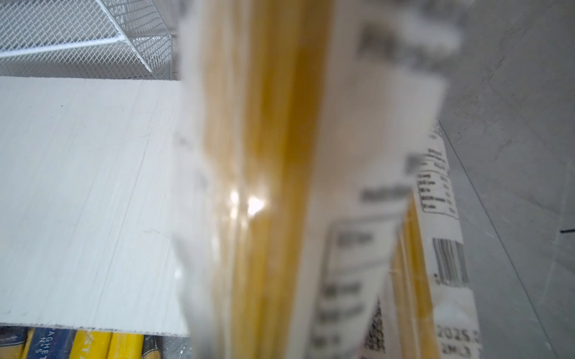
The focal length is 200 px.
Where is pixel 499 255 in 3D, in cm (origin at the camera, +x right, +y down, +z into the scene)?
(34.5, 10.9, 30.9)

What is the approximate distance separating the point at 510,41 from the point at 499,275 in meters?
0.316

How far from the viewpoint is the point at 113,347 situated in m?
0.369

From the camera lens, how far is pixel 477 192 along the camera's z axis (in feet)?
1.087

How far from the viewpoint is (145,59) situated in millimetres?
224

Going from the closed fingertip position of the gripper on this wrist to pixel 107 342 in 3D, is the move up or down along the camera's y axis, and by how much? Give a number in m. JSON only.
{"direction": "down", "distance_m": 0.230}

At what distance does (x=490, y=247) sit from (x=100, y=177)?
1.714ft

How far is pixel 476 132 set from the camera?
319 mm

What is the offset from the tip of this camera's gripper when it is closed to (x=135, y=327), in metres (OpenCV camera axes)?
(-0.088, 0.037, 0.033)

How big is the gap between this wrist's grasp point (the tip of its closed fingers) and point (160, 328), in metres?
0.087

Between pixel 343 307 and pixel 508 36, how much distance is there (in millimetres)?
405

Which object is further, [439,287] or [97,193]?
[97,193]

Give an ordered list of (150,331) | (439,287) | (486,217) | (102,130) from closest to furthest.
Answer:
(439,287)
(150,331)
(102,130)
(486,217)

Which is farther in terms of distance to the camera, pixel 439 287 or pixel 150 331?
pixel 150 331

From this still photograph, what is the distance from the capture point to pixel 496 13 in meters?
0.274

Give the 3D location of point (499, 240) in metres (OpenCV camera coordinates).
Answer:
(0.343, 0.087, 0.308)

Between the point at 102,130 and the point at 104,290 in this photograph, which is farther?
the point at 102,130

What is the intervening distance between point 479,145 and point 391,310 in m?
0.364

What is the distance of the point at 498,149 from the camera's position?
29.4 cm

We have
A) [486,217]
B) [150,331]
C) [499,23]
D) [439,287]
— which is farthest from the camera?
[486,217]

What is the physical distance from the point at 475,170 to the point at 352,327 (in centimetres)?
38.8

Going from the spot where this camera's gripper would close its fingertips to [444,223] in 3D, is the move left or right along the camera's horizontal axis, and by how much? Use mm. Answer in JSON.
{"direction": "right", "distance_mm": 91}

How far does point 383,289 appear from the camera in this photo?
10.2 centimetres

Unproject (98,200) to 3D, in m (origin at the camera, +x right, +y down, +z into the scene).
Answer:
(-0.139, 0.015, 0.159)

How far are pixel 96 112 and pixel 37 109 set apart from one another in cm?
5.9

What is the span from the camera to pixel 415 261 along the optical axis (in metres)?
0.101

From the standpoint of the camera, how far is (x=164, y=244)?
0.476ft
